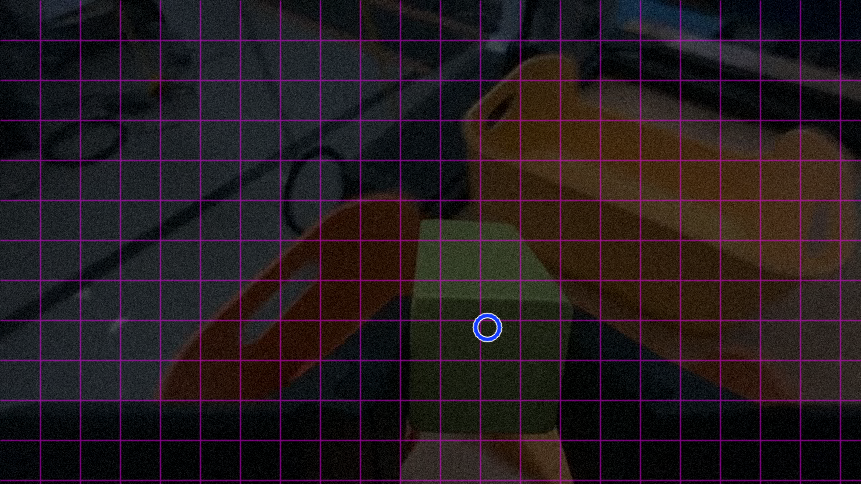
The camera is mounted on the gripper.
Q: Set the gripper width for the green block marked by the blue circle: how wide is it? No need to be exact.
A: 30 mm
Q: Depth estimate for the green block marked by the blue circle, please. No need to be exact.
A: 81 mm
